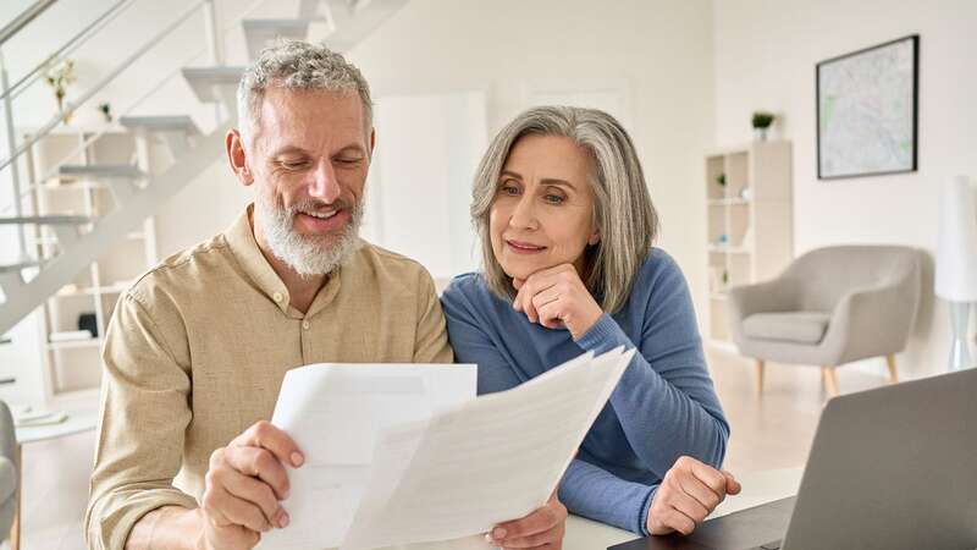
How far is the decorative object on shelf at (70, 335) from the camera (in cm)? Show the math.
Endpoints: (49, 341), (97, 338)
Real span ~ 34.6 cm
Span in pixels = sqrt((97 - 49)**2 + (341 - 338)**2) = 48 px
Focal length ~ 770 px
Distance = focal length * real span / span in pixels = 770 * 34.6 / 48 = 555.0 cm
